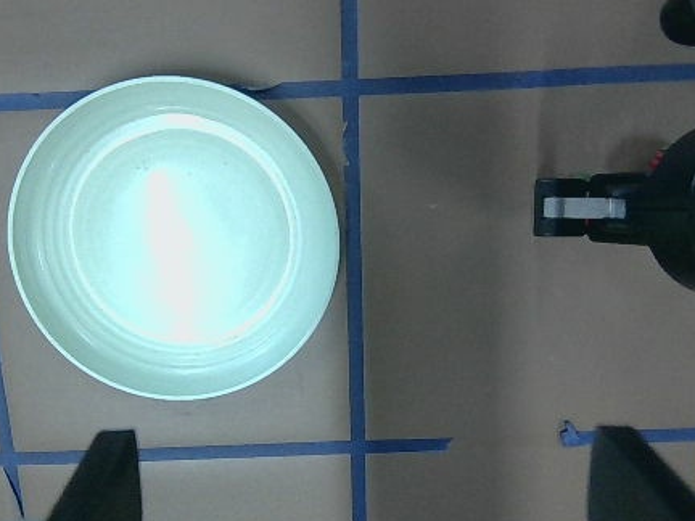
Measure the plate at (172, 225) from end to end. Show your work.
Real size: about 19.7 cm
Edges: (8, 238), (338, 238)
Size in pixels = 338 - 8 = 330 px
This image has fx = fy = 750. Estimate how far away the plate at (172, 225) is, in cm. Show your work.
Depth = focal length * real size / size in pixels = 750 * 19.7 / 330 = 44.8 cm
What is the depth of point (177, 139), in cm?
44.8
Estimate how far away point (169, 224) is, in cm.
46.3
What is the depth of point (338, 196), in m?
0.465
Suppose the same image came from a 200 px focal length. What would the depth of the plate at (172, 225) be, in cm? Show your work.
Depth = focal length * real size / size in pixels = 200 * 19.7 / 330 = 11.9 cm
